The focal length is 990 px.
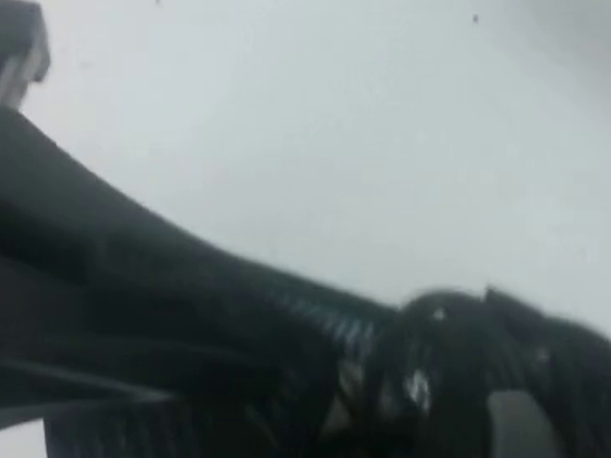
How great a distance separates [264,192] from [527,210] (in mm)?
128

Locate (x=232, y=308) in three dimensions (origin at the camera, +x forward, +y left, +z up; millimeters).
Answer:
(194, 14, -16)

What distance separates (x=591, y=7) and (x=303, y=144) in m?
0.148

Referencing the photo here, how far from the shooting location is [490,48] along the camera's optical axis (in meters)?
0.472

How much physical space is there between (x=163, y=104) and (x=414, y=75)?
0.439 feet

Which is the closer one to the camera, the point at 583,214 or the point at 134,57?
the point at 583,214

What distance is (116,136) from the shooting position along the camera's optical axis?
0.526 metres

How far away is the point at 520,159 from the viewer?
0.450 metres

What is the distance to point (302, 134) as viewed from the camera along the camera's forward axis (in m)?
0.491

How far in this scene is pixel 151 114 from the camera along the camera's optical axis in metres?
0.523

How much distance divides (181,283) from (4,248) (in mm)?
36

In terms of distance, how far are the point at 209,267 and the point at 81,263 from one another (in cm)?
2.5

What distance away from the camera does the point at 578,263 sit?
16.78 inches

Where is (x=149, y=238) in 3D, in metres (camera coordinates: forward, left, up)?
(0.202, 0.032, -0.002)

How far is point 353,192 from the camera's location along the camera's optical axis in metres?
0.472

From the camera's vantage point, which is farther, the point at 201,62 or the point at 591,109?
the point at 201,62

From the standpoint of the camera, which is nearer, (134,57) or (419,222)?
(419,222)

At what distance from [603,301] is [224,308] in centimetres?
26.5

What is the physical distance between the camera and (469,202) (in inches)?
17.76

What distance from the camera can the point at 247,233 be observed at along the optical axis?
0.482m

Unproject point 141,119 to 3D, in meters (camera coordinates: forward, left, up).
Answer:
(0.525, 0.085, 0.057)

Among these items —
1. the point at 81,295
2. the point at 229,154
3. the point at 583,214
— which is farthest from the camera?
the point at 229,154

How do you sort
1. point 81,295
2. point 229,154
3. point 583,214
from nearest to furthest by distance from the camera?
point 81,295 → point 583,214 → point 229,154
